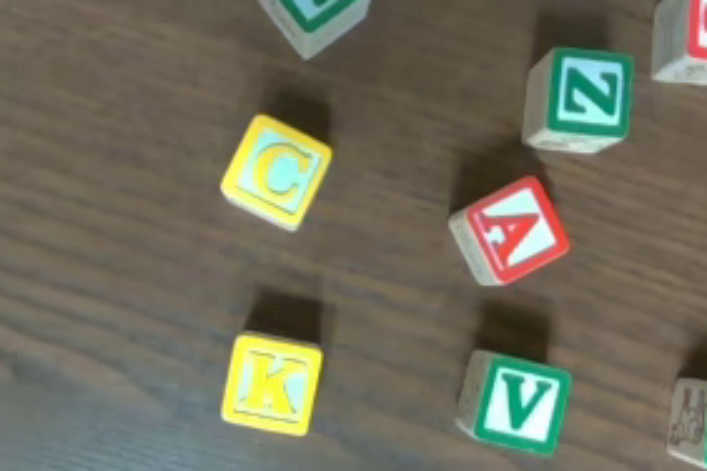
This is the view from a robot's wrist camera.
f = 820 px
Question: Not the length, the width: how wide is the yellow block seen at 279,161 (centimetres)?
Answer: 2.9 centimeters

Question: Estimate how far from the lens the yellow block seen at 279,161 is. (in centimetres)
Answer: 27.6 centimeters

